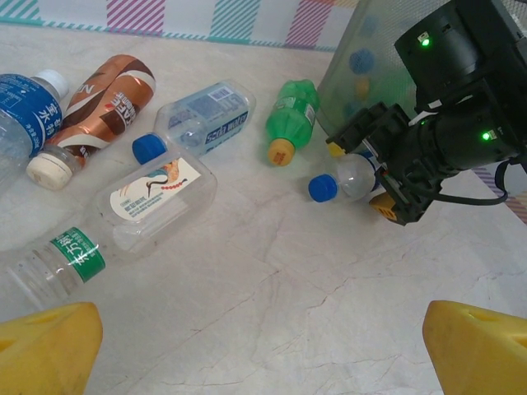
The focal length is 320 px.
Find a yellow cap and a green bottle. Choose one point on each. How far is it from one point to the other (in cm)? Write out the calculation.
Yellow cap: at (281, 152), depth ≈ 37.6 cm
Green bottle: at (290, 123), depth ≈ 39.4 cm
Difference across the image ≈ 4.0 cm
Depth difference = 39.4 - 37.6 = 1.8 cm
Total distance = √(difference across the image² + depth difference²) = √(4.0² + 1.8²) = 4.4 cm
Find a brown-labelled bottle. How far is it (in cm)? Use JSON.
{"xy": [107, 103], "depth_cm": 31.2}
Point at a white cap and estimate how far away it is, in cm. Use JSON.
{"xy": [46, 169], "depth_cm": 27.3}
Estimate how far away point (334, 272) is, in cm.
34.5
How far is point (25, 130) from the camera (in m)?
0.271
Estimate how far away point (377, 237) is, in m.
0.399
